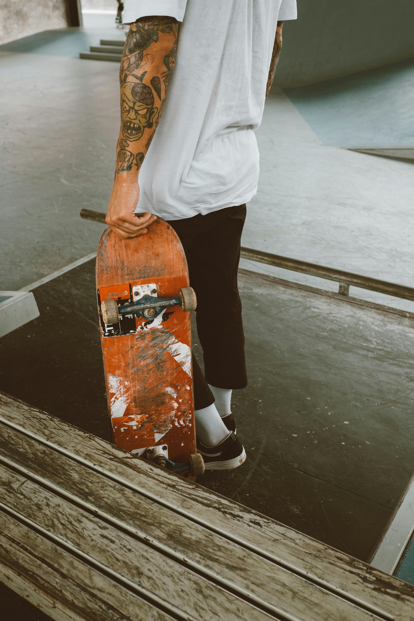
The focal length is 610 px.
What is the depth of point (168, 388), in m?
1.591
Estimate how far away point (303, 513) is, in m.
1.682
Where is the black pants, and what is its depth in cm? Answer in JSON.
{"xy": [215, 298], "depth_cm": 161.0}
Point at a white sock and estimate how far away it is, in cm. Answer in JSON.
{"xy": [210, 426], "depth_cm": 171.7}
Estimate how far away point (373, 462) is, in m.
1.849
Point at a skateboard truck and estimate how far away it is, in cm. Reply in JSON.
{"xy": [148, 305], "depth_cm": 147.3}
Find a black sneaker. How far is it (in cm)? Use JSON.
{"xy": [223, 454], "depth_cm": 176.5}
